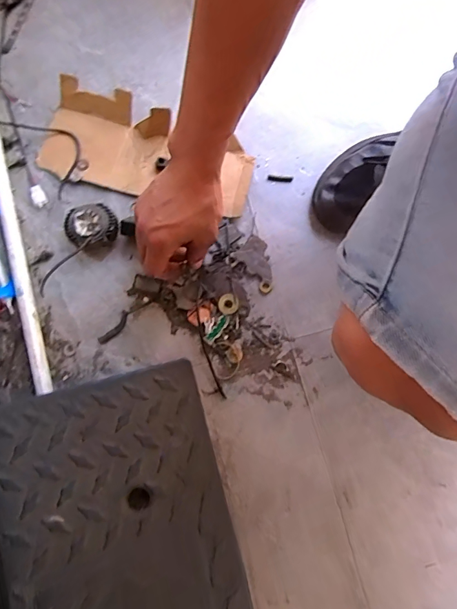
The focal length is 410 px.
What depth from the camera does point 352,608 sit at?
0.490m

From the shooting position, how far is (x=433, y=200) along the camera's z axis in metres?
0.233

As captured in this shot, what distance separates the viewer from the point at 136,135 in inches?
23.26

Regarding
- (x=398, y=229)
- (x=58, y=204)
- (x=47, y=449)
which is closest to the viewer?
(x=398, y=229)

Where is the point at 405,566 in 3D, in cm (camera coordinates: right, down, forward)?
(21.6, 32.0, 49.6)

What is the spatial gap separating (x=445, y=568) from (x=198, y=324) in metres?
0.427

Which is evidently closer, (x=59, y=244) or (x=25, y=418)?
(x=25, y=418)

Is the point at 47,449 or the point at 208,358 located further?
the point at 208,358

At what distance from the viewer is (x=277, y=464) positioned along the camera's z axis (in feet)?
1.696

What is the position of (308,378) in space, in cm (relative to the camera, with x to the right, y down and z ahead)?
(10.5, 9.8, 53.8)

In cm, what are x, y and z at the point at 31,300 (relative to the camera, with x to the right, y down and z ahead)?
(-26.1, -0.5, 53.8)

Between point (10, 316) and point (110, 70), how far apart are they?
39.5 centimetres

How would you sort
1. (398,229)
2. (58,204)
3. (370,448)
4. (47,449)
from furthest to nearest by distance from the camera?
(58,204)
(370,448)
(47,449)
(398,229)

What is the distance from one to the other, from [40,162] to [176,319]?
303 millimetres

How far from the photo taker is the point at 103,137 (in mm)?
590

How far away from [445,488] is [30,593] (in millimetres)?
490

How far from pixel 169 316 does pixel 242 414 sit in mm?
162

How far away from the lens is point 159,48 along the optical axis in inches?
24.65

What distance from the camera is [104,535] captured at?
45.8cm

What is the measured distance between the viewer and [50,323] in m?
0.549

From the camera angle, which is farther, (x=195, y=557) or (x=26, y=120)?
(x=26, y=120)

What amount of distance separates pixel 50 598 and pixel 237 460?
243 millimetres

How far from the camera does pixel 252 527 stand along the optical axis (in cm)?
50.0
